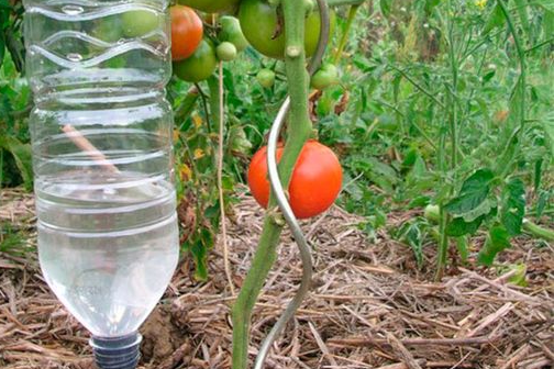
The metal spiral plant support is at a depth of 75.3 cm.
As the crow flies, the watering device @ [108, 121] to the metal spiral plant support @ [273, 147] is 15.9 cm.
From where the picture was taken, the watering device is about 85.0 cm away.
